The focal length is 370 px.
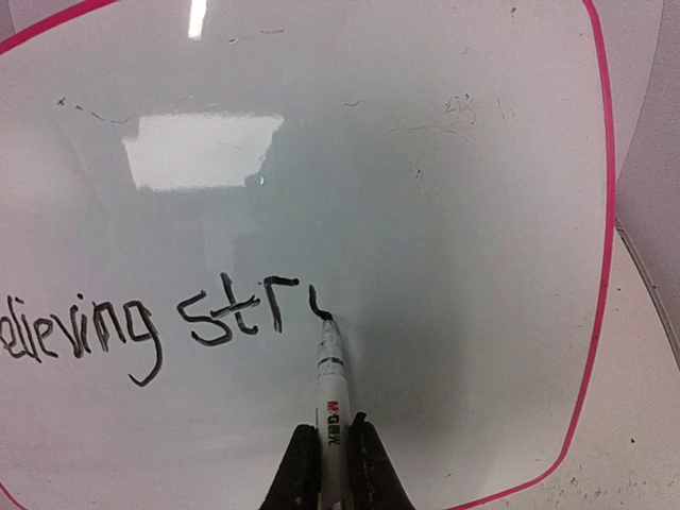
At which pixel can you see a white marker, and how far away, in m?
(332,389), 0.105 m

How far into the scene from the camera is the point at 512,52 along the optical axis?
12.5 centimetres

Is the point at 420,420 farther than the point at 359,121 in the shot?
Yes

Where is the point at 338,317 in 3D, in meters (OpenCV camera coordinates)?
(0.003, 0.024, 0.148)

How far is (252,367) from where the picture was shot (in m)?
0.151

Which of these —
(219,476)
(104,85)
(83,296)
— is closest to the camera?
(104,85)

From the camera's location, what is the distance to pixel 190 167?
0.419 feet

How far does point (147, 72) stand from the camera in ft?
0.380

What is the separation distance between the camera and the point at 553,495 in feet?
0.651

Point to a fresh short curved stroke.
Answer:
(312, 302)

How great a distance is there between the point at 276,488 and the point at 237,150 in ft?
0.360

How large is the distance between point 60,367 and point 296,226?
0.141 meters

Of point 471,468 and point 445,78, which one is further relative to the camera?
point 471,468

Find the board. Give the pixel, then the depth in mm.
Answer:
(445, 159), 136 mm

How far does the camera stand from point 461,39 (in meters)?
0.122

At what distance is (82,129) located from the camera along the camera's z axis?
119mm

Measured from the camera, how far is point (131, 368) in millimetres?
147

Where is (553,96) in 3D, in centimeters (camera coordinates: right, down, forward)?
(9.8, -7.1, 13.1)

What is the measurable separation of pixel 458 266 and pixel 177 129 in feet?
0.408

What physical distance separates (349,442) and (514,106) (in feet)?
0.457
